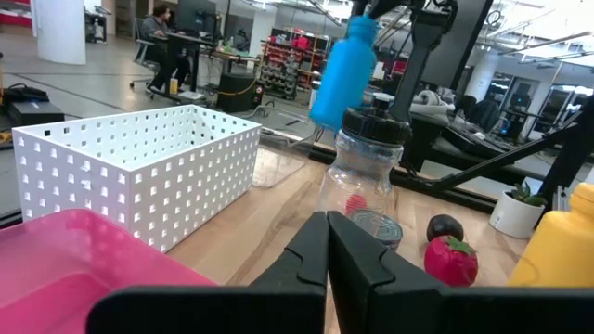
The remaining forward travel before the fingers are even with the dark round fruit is 32.3 cm.
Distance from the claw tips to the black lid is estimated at 18.8 cm.
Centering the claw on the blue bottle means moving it 4.2 cm to the right and 5.5 cm up.
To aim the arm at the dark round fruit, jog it 22.0 cm to the right and 19.2 cm down.
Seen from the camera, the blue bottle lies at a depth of 30.9 cm.
